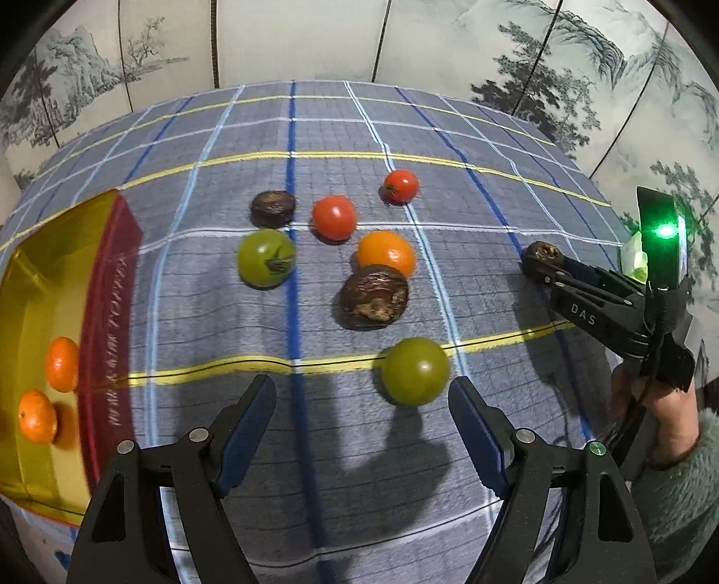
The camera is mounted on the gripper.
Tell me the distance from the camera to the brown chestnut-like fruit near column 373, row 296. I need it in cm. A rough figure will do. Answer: From the viewpoint of this photo, the brown chestnut-like fruit near column 373, row 296 is 15cm away.
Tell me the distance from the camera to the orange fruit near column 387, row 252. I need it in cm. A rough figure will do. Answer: From the viewpoint of this photo, the orange fruit near column 387, row 252 is 17cm away.
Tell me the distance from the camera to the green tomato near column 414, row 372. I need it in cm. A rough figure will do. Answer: From the viewpoint of this photo, the green tomato near column 414, row 372 is 13cm away.
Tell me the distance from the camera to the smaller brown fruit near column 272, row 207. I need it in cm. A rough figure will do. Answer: From the viewpoint of this photo, the smaller brown fruit near column 272, row 207 is 19cm away.
